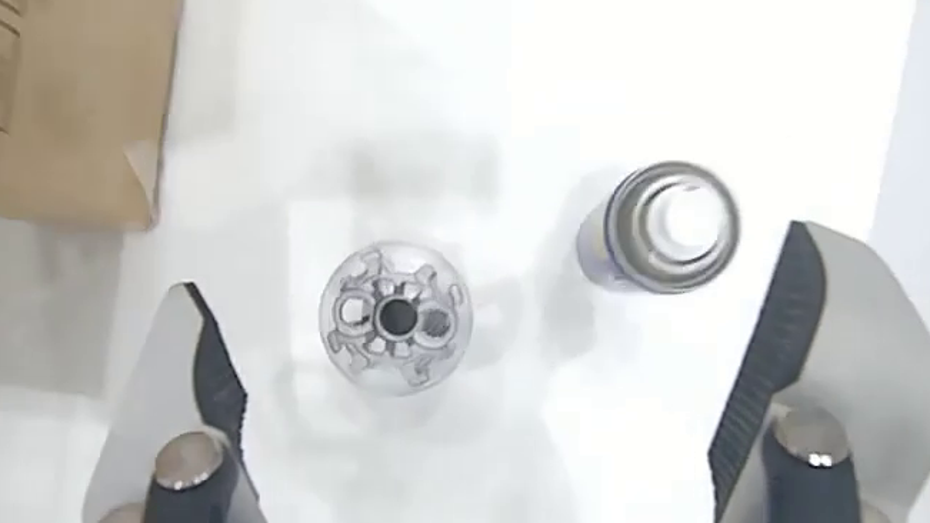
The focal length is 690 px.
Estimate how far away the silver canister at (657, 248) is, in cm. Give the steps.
True size ≈ 4.4 cm
Endpoints: (657, 163), (657, 295)
Apparent size = 295 - 163 = 132 px
Distance from the camera = focal length · true size / apparent size = 690 · 4.4 / 132 = 23.0 cm
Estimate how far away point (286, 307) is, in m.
0.33
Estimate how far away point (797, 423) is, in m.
0.08
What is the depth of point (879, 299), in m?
0.09
